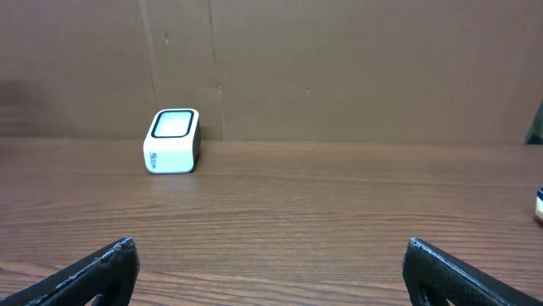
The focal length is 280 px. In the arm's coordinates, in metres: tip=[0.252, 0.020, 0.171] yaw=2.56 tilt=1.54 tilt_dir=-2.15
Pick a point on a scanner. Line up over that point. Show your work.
Scanner: pixel (172, 141)
Spot straight below the gripper: below the picture
Error right in the picture: about -0.179 m
Error up in the picture: about 0.380 m
Picture right, in the arm's axes = (cos(yaw), sin(yaw)) = (cos(2.56), sin(2.56)) = (-0.836, 0.549)
Picture up, in the arm's axes = (-sin(yaw), cos(yaw)) = (-0.549, -0.836)
Move = error right * picture right + error up * picture up = -0.179 * (-0.836, 0.549) + 0.380 * (-0.549, -0.836) = (-0.059, -0.416) m
New position = tip + move = (0.252, 0.020) + (-0.059, -0.416) = (0.193, -0.396) m
Length of the move = sqrt((-0.059)^2 + (-0.416)^2) = 0.420 m
Lined up before the move (within 0.02 m)? 0.420 >= 0.02, so no
